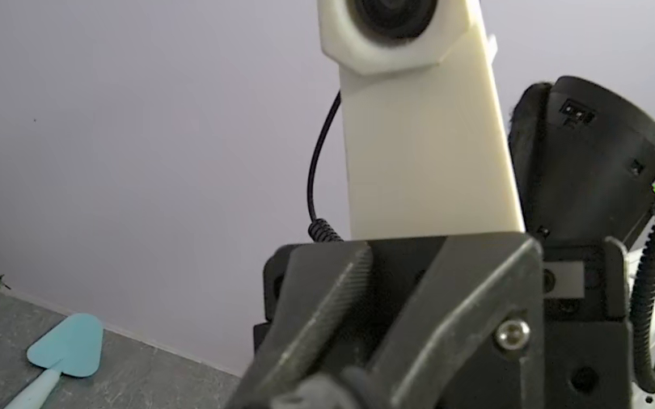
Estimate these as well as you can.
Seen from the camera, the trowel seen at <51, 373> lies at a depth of 583 millimetres.
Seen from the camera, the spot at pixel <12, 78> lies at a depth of 688 millimetres.
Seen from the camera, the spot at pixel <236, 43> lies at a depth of 652 millimetres.
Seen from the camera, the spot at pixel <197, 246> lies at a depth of 714 millimetres.
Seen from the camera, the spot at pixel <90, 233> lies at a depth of 724 millimetres.
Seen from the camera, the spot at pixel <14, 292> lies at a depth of 754 millimetres.
